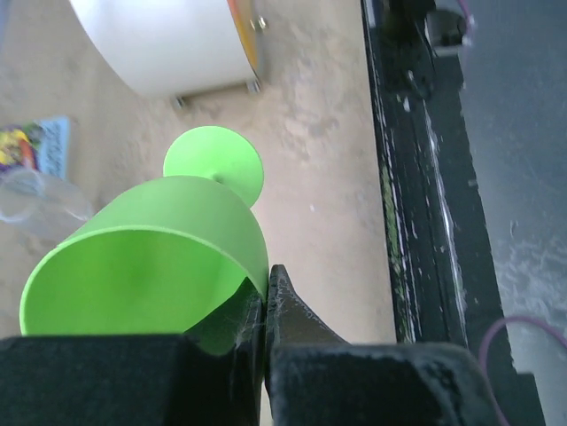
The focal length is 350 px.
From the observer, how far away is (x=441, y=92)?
1.661 ft

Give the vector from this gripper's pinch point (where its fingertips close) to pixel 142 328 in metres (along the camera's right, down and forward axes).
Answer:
(-0.058, 0.027, 0.008)

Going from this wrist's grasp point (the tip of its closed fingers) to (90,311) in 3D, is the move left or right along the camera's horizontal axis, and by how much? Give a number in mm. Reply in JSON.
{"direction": "left", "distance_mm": 71}

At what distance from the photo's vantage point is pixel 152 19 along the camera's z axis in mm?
374

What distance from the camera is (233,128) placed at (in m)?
0.55

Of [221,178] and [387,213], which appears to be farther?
[387,213]

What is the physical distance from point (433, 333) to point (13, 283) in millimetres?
610

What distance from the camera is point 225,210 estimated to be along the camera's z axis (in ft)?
0.45

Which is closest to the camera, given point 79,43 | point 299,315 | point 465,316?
point 299,315

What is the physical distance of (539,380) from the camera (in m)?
0.39

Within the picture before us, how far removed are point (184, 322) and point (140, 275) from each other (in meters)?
0.03

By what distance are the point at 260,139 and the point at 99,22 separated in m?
0.25

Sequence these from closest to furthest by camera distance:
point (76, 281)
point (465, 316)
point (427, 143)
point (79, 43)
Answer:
point (76, 281) → point (465, 316) → point (427, 143) → point (79, 43)

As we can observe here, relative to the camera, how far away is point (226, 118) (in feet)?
1.81

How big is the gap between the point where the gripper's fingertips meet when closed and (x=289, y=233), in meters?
0.34

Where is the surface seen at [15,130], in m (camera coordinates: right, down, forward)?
(-0.461, -0.144, 0.576)

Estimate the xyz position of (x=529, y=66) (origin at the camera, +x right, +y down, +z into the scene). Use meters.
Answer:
(0.354, -0.219, 0.499)

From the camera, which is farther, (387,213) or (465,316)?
(387,213)

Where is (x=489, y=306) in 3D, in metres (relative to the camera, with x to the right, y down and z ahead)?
(0.247, 0.111, 0.419)

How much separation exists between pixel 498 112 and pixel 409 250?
24.1 cm

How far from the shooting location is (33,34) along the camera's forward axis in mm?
671

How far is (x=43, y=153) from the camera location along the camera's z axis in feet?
1.83

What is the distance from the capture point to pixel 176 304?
174mm

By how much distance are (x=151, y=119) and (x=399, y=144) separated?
1.311 feet

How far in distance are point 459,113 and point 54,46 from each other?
73.5 centimetres

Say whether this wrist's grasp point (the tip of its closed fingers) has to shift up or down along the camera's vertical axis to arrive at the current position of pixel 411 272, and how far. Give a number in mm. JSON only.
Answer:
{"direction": "down", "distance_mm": 49}
